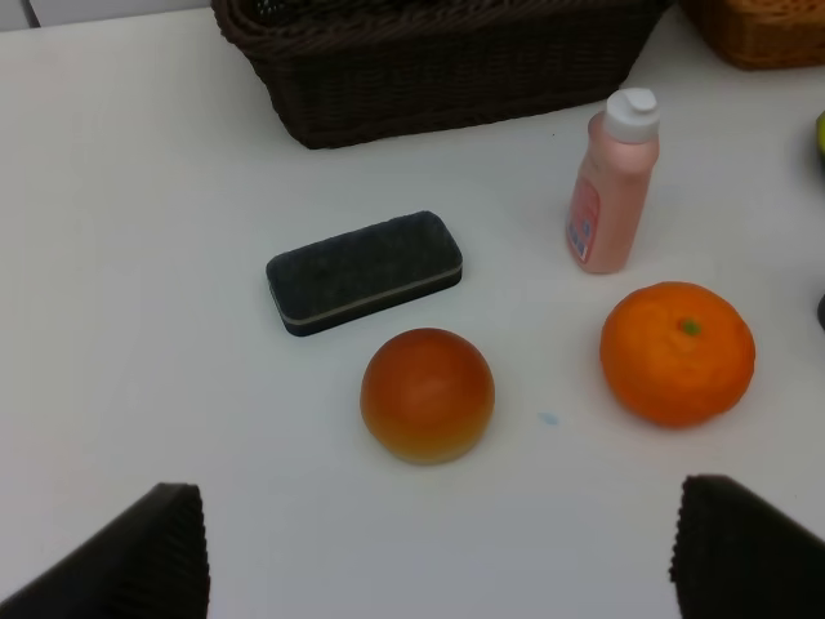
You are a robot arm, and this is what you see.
> teleop check: sideways distance from claw to the orange at column 677, row 351?
A. left: 0.113 meters B. right: 0.113 meters
B
> Going 0.1 meters along the direction the fingers point: short of the orange at column 677, row 351 still?
A. No B. Yes
B
> Tell the distance of the fingers tips to the dark basket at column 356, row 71.
A. 0.368 meters B. 1.192 meters C. 0.806 meters D. 0.545 meters
A
> What depth does the camera see the fruit at column 428, row 392 at?
A. 0.152 meters B. 0.227 meters C. 0.338 meters
C
